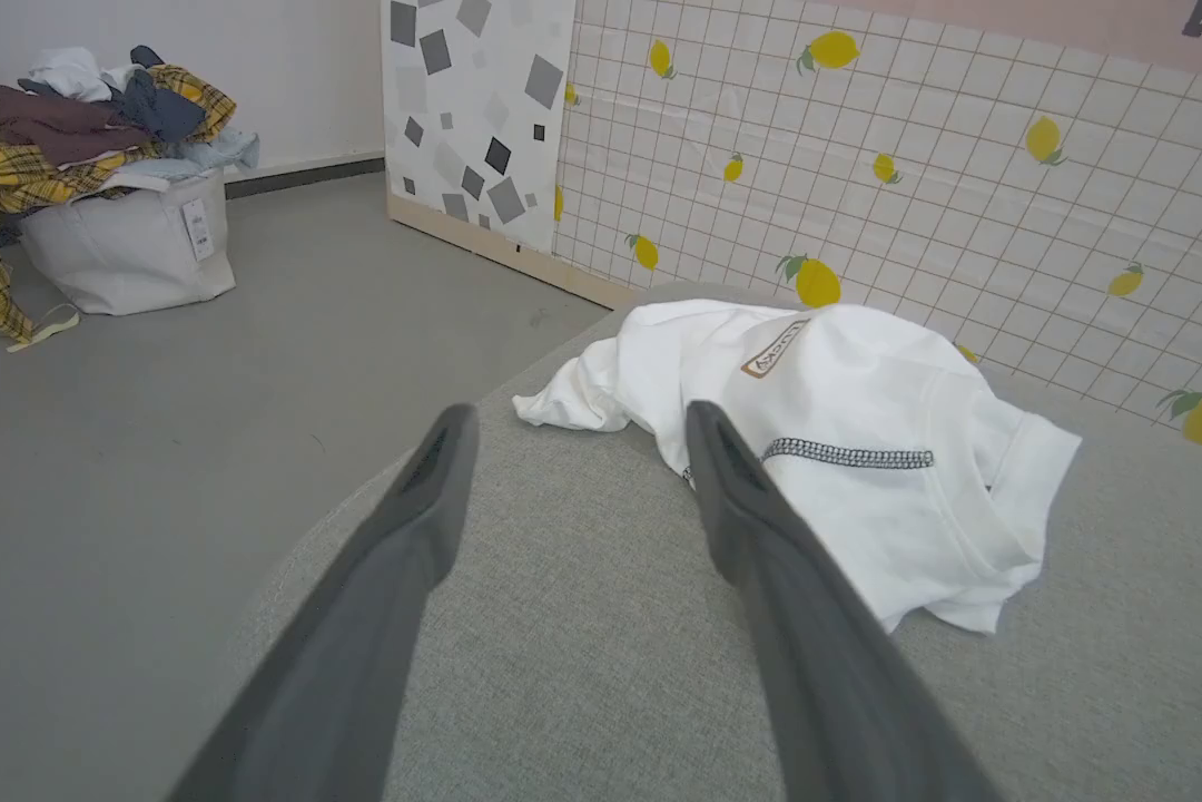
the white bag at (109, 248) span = 35.0 centimetres.
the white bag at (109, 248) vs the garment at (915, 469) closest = The garment.
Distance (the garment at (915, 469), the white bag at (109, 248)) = 127.5 centimetres.
